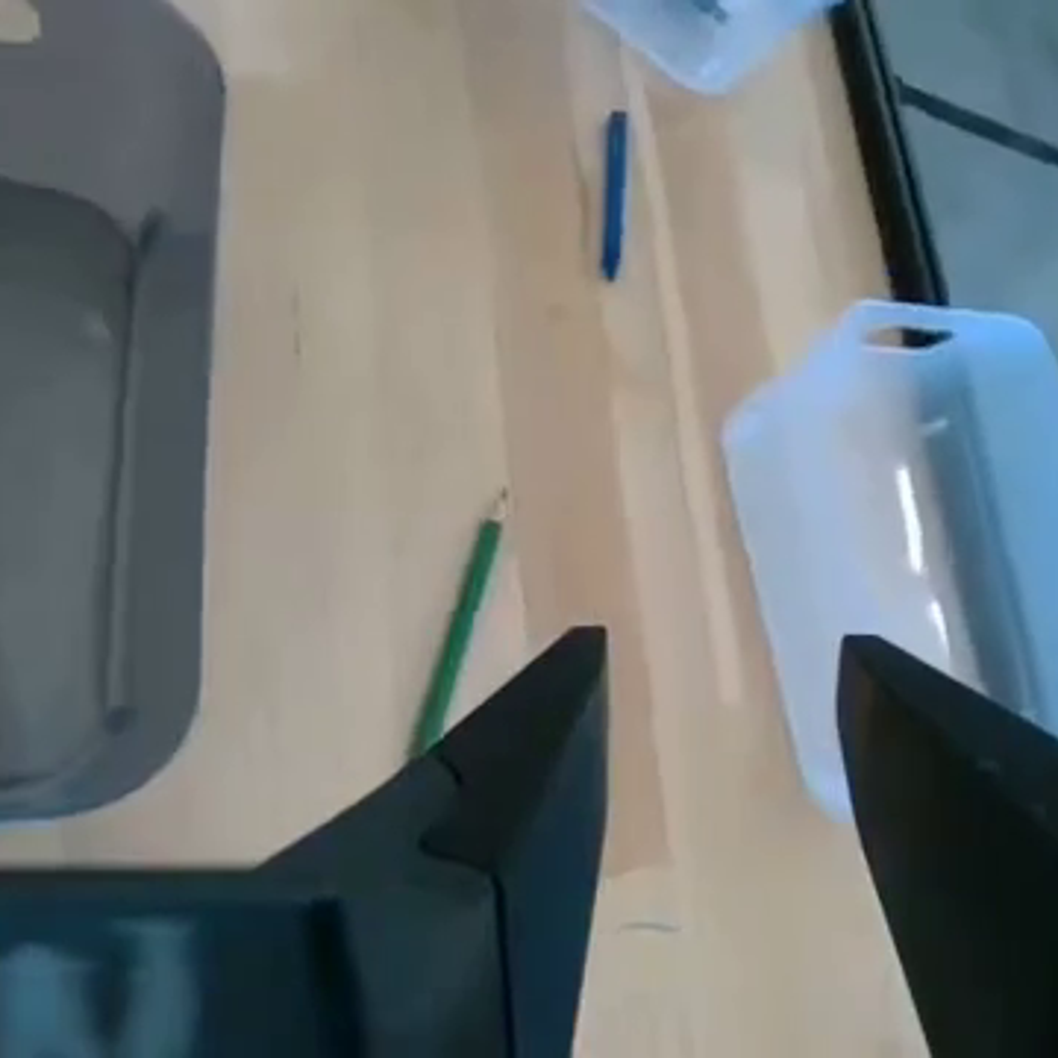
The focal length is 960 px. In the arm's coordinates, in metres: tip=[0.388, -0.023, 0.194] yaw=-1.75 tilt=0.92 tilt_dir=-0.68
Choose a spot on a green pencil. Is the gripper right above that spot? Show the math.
Green pencil: pixel (459, 624)
Where the gripper would land: (273, 834)
Gap right in the picture ~ 0.050 m
Gap up in the picture ~ 0.069 m
Picture right, in the arm's axes = (cos(yaw), sin(yaw)) = (cos(-1.75), sin(-1.75)) = (-0.178, -0.984)
Picture up, in the arm's axes = (-sin(yaw), cos(yaw)) = (0.984, -0.178)
Move = gap right * picture right + gap up * picture up = 0.050 * (-0.178, -0.984) + 0.069 * (0.984, -0.178) = (0.059, -0.061) m
Target = tip + move = (0.388, -0.023) + (0.059, -0.061) = (0.447, -0.084) m
Length of the move = sqrt(0.059**2 + (-0.061)**2) = 0.085 m
Lined up (within 0.02 m)? 0.085 >= 0.02, so no
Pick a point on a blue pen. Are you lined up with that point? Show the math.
Blue pen: pixel (612, 195)
Where the gripper would land: (273, 834)
Gap right in the picture ~ 0.101 m
Gap up in the picture ~ 0.266 m
Picture right, in the arm's axes = (cos(yaw), sin(yaw)) = (cos(-1.75), sin(-1.75)) = (-0.178, -0.984)
Picture up, in the arm's axes = (-sin(yaw), cos(yaw)) = (0.984, -0.178)
Move = gap right * picture right + gap up * picture up = 0.101 * (-0.178, -0.984) + 0.266 * (0.984, -0.178) = (0.244, -0.147) m
Target = tip + move = (0.388, -0.023) + (0.244, -0.147) = (0.632, -0.170) m
Length of the move = sqrt(0.244**2 + (-0.147)**2) = 0.285 m
Lined up (within 0.02 m)? 0.285 >= 0.02, so no
